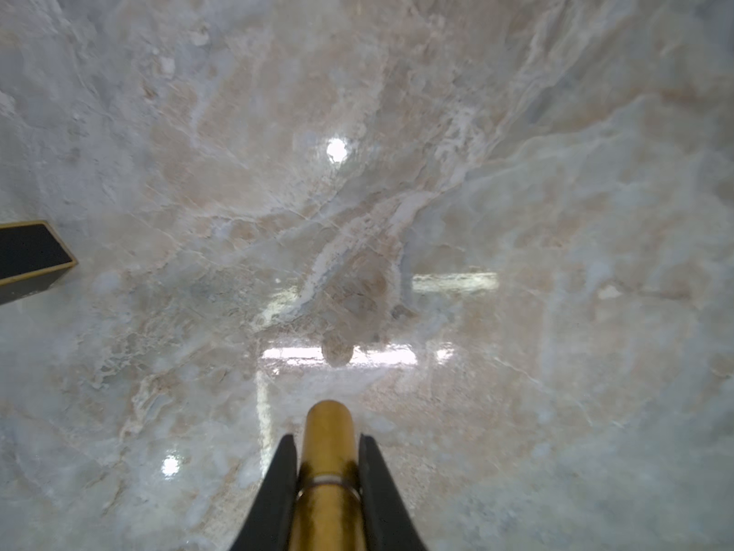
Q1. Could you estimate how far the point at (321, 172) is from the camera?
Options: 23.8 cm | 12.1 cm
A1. 12.1 cm

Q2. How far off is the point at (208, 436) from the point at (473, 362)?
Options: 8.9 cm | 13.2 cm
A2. 13.2 cm

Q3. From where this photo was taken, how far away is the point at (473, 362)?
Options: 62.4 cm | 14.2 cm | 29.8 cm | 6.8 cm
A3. 14.2 cm

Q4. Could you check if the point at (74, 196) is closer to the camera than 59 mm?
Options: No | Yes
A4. No

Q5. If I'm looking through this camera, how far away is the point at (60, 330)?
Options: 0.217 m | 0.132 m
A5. 0.132 m

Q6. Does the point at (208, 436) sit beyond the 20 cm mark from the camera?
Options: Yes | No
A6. No

